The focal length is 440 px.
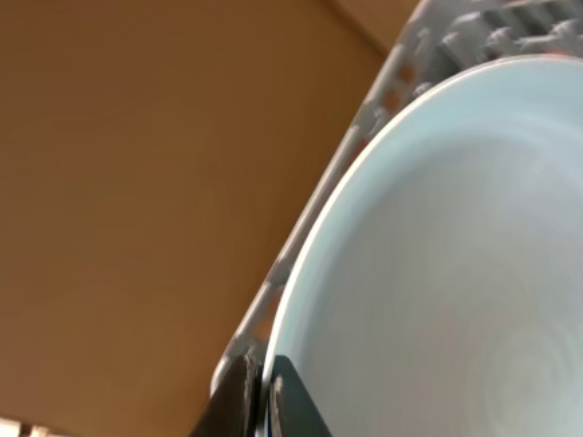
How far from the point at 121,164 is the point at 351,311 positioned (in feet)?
1.472

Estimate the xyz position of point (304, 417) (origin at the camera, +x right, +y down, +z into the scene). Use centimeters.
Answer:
(0.2, 3.0, 6.5)

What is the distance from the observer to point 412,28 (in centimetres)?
44.7

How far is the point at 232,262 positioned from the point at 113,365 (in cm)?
21.3

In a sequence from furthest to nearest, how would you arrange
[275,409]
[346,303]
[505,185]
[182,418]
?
[182,418]
[505,185]
[346,303]
[275,409]

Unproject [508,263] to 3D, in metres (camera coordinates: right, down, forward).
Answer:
(0.078, 0.016, 0.160)

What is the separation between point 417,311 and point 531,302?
0.050m

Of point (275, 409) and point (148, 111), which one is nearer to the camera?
point (275, 409)

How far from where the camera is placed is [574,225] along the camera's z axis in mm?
164

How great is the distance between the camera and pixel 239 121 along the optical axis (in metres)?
0.557

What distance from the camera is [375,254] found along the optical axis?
5.28 inches

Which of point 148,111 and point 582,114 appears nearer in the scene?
point 582,114

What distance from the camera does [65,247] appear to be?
0.506m

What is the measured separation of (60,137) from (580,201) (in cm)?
48.7

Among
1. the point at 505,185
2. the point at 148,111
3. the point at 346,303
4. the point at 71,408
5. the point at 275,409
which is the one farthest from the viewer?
the point at 71,408

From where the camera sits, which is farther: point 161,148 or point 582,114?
point 161,148

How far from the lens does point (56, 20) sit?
44.6cm

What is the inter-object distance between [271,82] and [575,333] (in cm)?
46.9

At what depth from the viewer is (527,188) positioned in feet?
0.512

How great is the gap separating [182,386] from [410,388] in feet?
1.812

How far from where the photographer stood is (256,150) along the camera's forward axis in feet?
1.893

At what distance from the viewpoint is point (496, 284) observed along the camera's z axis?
0.160 metres

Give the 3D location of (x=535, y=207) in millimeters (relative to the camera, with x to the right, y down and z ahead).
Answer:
(86, -4, 159)
